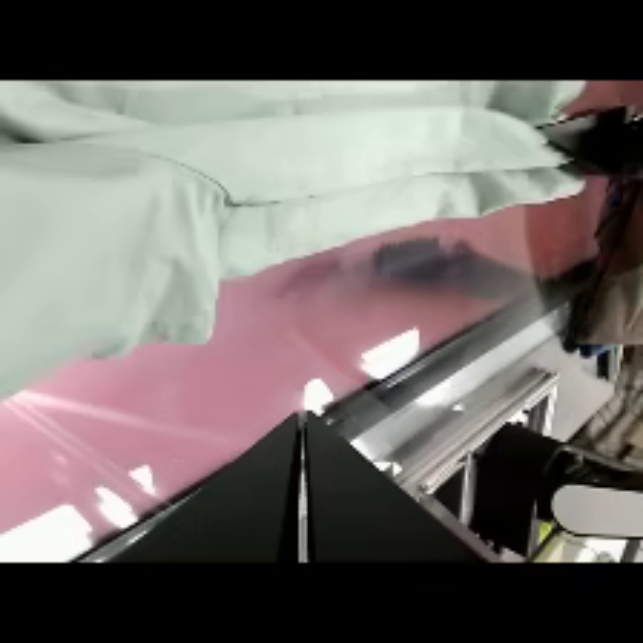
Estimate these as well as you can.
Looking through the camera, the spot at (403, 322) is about 63.0 cm away.
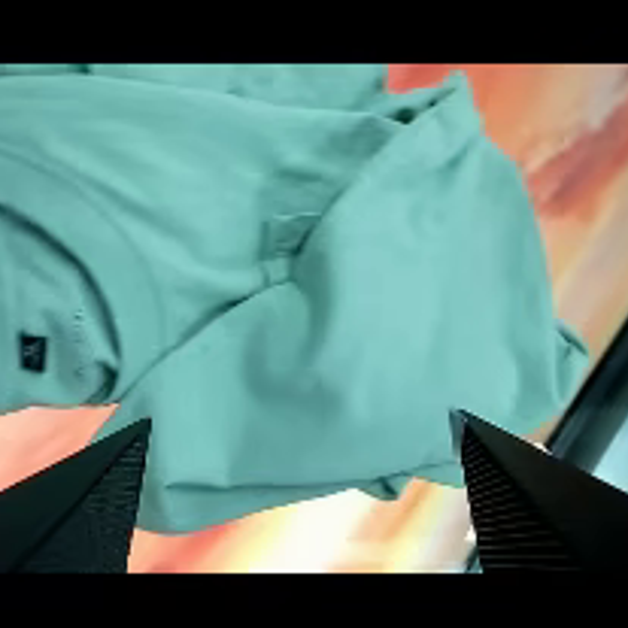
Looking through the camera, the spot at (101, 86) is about 35.0 cm away.
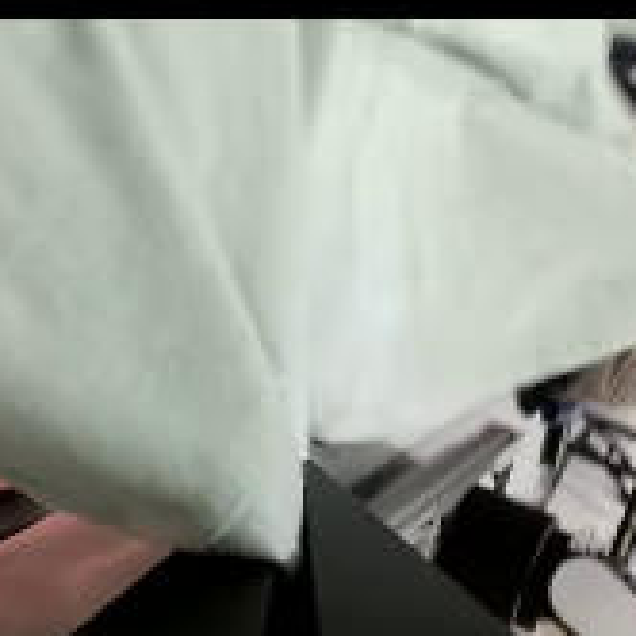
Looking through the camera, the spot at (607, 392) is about 93.3 cm away.
